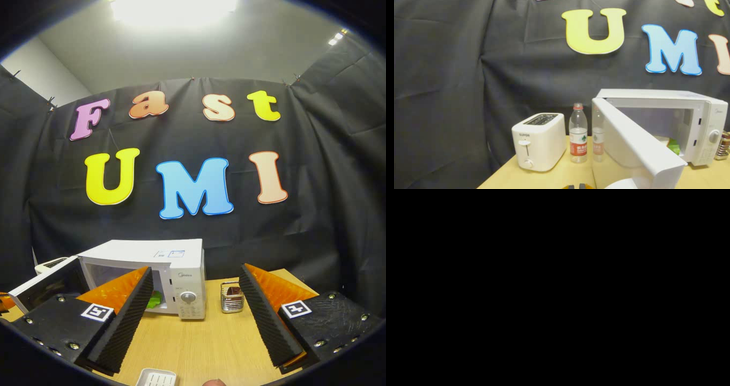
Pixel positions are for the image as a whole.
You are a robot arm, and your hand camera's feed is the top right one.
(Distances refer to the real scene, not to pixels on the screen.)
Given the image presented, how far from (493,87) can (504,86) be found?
0.08m

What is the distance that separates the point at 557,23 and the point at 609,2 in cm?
34.3

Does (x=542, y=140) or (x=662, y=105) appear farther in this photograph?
(x=542, y=140)

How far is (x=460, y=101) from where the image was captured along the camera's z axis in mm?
705

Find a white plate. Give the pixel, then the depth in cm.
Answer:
[621, 188], 10.8 cm

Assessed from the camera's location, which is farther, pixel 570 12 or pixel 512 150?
pixel 512 150

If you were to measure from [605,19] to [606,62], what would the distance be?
0.964 feet

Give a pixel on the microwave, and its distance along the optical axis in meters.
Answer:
[696,122], 0.357 meters

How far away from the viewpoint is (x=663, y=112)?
0.49m

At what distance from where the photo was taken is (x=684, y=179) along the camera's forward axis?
1.021 ft

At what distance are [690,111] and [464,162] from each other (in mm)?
1028

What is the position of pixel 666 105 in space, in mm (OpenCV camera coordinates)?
(298, 26, 382)

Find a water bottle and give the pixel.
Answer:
[578, 133]

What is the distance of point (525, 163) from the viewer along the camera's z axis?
481mm

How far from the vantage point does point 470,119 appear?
75.1 cm

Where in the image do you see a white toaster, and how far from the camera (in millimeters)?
(538, 140), 463 millimeters

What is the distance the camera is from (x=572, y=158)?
0.54 m

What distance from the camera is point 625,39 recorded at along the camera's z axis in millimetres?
751

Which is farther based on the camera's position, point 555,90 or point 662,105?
point 555,90

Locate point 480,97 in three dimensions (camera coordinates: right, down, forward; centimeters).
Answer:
(-47.6, 0.3, 83.4)

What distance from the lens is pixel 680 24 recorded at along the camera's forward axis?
0.67m
